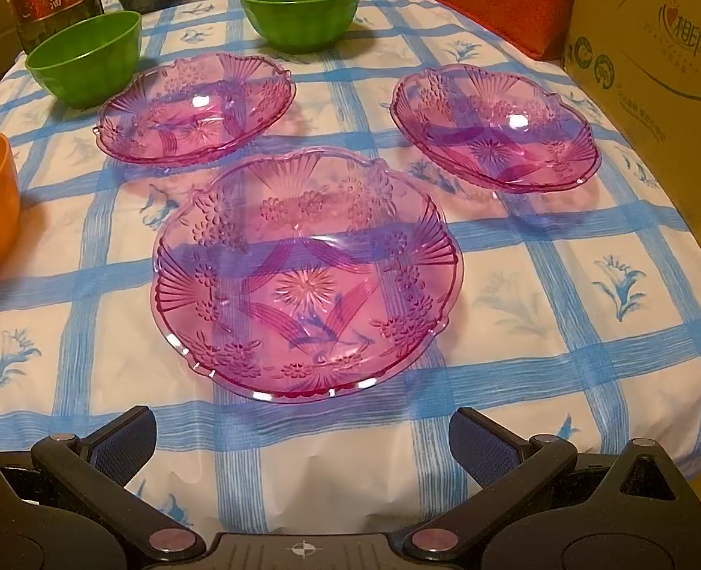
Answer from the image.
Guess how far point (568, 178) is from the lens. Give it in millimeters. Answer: 322
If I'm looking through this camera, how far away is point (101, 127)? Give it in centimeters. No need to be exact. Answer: 33
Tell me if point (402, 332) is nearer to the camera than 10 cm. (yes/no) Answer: No.
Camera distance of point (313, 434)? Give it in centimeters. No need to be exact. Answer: 23
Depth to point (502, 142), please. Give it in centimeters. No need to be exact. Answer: 38
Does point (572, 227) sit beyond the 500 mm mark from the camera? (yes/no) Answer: No.
